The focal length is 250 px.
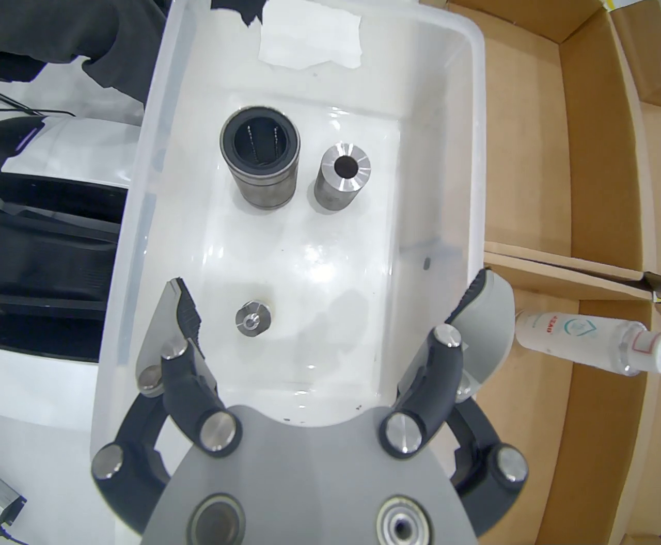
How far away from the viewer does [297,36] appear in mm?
173

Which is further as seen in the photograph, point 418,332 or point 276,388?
point 276,388

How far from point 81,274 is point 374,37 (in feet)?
2.076

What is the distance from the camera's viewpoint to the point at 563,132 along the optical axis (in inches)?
10.70

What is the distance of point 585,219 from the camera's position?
0.248 meters

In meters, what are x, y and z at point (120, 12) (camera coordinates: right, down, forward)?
(-0.290, -0.362, 0.313)

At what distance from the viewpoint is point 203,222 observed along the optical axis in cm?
21.8

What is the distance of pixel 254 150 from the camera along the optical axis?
19.9cm

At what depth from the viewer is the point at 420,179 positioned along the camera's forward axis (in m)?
0.211

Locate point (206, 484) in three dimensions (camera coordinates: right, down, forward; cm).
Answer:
(-2.4, 4.6, 4.9)

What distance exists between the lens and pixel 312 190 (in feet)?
0.767

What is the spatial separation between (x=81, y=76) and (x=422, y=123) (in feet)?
3.692

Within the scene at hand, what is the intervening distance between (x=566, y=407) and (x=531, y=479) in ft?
0.283

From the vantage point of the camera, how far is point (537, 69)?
0.275 m

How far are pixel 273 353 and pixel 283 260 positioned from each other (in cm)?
8.4

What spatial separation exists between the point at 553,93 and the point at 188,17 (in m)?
0.396

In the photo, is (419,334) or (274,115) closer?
(274,115)

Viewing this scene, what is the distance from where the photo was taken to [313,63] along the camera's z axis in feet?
0.642

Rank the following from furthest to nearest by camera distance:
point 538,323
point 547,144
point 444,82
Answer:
1. point 547,144
2. point 538,323
3. point 444,82

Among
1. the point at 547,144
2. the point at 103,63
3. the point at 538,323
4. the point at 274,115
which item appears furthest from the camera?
the point at 103,63

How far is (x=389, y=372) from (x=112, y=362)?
206mm

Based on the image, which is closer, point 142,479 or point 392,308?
point 142,479

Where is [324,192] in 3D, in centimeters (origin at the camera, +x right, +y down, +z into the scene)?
(0.1, -5.7, 20.3)
